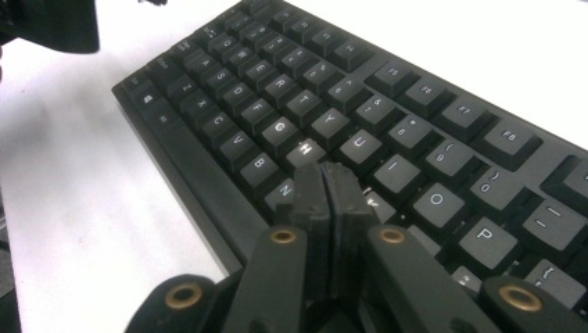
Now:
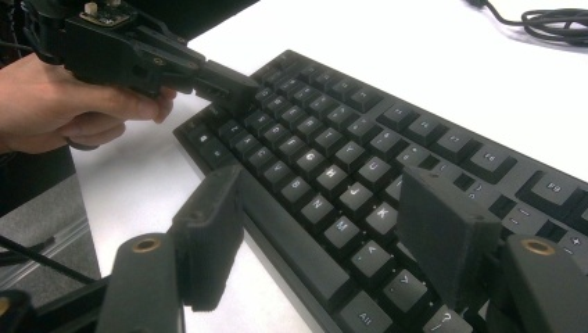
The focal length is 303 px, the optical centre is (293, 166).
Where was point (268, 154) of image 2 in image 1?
[226, 122]
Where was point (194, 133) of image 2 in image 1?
[137, 92]
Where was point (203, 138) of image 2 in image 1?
[147, 98]
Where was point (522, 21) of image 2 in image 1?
out of view
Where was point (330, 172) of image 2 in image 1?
[304, 148]
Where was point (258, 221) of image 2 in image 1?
[210, 210]
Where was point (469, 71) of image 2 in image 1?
[478, 25]
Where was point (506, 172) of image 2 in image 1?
[529, 156]
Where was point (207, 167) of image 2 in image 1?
[151, 136]
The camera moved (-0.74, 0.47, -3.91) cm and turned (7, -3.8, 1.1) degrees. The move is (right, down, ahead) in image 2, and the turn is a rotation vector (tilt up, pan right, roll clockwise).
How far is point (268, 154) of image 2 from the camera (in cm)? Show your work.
In image 1: (226, 122)
Lens distortion: small
With the camera's turn undone = (226, 122) rotated by (-7, 3.8, -1.1) degrees = (247, 161)
Shift in x = 247 - 268 = -21 px
Pixels from centre = 247 - 293 = -46 px
Depth = (focal length * move right - pixels from centre * move ahead) / shift = (303 * (-0.74) - (-46) * (-3.91)) / (-21) = (-224.22 - 179.86) / (-21) = -404.08 / (-21) = 19.2 cm
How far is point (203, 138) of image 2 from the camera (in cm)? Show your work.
In image 1: (147, 98)
Lens distortion: small
With the camera's turn undone = (147, 98) rotated by (-7, 3.8, -1.1) degrees = (173, 140)
Shift in x = 173 - 203 = -30 px
Pixels from centre = 173 - 293 = -120 px
Depth = (focal length * move right - pixels from centre * move ahead) / shift = (303 * (-0.74) - (-120) * (-3.91)) / (-30) = (-224.22 - 469.2) / (-30) = -693.42 / (-30) = 23.1 cm
